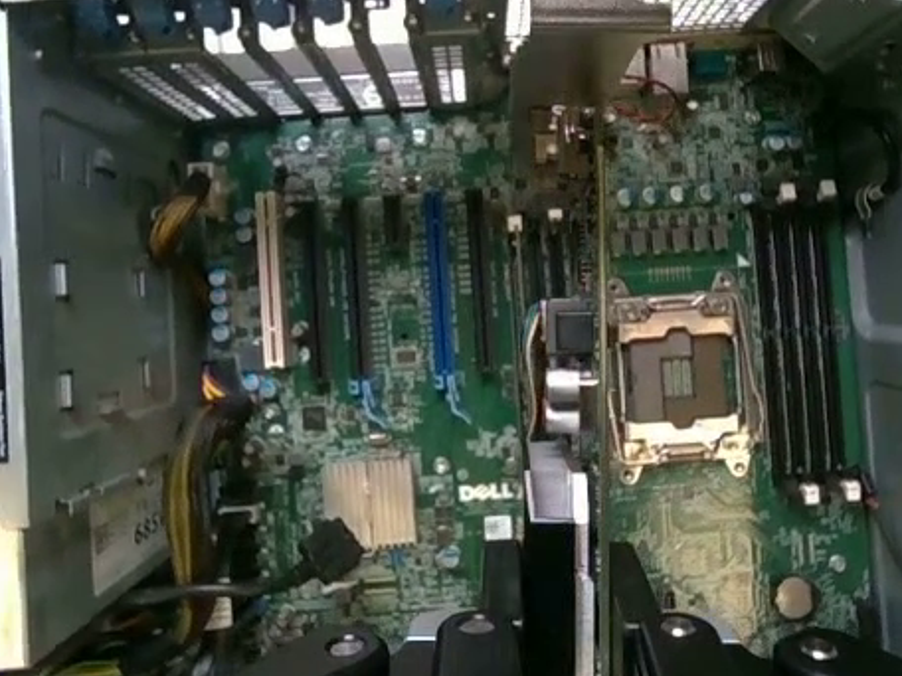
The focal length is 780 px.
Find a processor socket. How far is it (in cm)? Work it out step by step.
Position in the image: (685, 398)
Edges: (665, 295), (695, 459)
Size in the image = √((695 - 665)² + (459 - 295)²) = 167 px
Physical size ≈ 8.2 cm
Distance = focal length · physical size / size in the image = 780 · 8.2 / 167 = 38.3 cm
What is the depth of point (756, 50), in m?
0.39
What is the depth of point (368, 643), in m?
0.09
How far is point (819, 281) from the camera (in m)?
0.39
